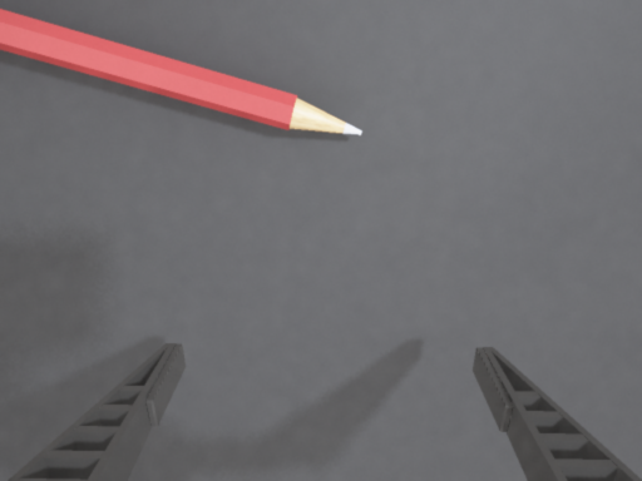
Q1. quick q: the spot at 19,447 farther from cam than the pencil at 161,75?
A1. Yes.

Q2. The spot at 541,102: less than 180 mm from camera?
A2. Yes.

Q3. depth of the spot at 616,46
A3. About 131 mm.

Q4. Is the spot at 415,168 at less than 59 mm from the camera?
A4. No.

